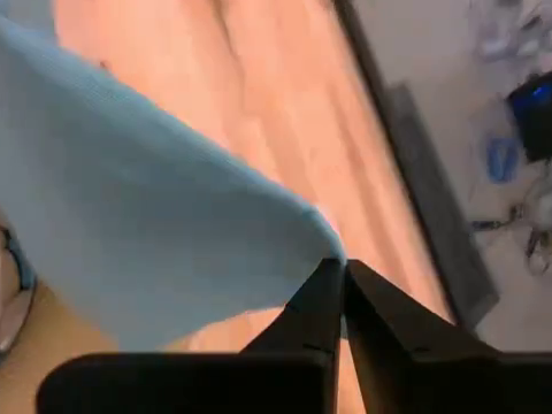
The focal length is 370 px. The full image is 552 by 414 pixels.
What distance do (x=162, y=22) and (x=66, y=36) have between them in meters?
0.10

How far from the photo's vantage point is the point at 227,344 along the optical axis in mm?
358

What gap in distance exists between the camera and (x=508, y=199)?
2.00 m

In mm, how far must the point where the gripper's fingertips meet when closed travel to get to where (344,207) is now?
353

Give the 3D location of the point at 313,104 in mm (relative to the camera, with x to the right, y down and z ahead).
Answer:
(48, -129, 469)

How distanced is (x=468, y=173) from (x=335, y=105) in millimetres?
1697

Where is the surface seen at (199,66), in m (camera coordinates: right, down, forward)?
(-0.082, -0.152, 0.411)

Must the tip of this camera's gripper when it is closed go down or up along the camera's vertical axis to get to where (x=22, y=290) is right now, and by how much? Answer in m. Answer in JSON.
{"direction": "down", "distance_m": 0.041}

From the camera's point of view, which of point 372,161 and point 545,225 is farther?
point 545,225

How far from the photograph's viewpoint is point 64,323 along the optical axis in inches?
12.03

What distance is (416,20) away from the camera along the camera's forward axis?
202.2cm

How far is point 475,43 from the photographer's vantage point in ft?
7.32

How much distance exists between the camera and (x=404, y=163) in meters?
0.50

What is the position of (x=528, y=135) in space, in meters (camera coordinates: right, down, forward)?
(1.604, -0.457, 2.249)

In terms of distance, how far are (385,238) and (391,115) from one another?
0.566ft

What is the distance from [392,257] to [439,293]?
0.308ft

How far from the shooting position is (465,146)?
1935 millimetres

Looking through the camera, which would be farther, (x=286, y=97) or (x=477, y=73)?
(x=477, y=73)

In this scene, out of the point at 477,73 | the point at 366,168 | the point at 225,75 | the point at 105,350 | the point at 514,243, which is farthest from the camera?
the point at 477,73

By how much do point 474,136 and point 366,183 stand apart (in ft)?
6.04

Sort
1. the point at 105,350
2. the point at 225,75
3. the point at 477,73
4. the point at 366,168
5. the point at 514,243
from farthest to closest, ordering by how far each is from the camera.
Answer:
the point at 477,73 → the point at 514,243 → the point at 366,168 → the point at 225,75 → the point at 105,350

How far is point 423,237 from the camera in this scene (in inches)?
19.75

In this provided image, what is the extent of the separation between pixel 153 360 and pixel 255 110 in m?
0.41

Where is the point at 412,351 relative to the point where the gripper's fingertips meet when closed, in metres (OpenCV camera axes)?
(0.003, 0.003, -0.051)

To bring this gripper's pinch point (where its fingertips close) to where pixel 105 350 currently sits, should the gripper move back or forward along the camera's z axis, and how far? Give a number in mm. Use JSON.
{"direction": "forward", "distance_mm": 205}

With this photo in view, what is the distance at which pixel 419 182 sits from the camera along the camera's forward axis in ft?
1.65
